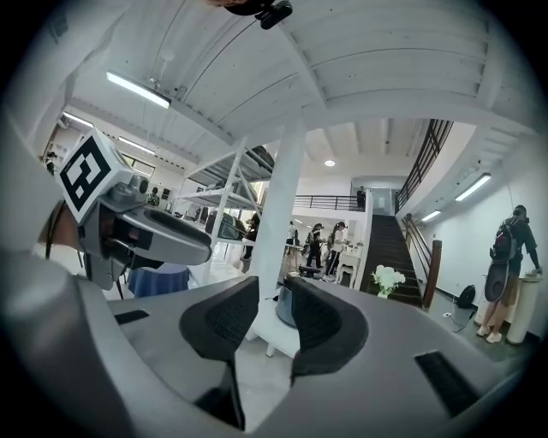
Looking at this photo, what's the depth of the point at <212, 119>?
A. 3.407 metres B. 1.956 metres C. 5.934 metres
B
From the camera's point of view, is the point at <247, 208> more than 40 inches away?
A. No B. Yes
B
